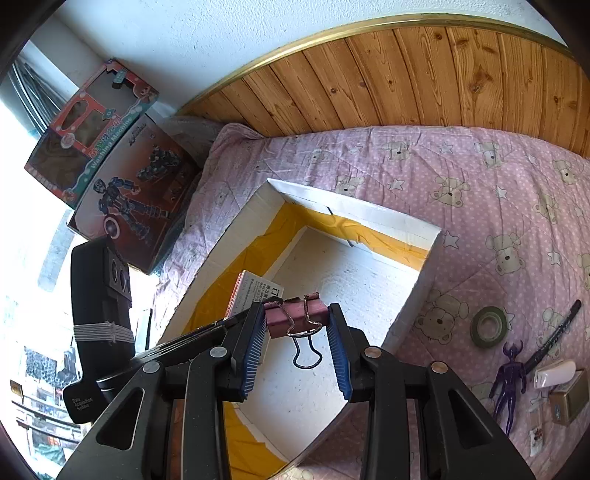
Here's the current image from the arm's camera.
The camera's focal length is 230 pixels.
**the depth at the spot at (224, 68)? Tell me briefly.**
About 40.4 cm from the camera.

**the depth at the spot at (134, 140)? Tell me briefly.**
About 52.5 cm from the camera.

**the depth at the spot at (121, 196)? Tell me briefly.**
About 52.7 cm from the camera.

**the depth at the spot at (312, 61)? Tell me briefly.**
About 32.8 cm from the camera.

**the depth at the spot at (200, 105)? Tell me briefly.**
About 54.8 cm from the camera.

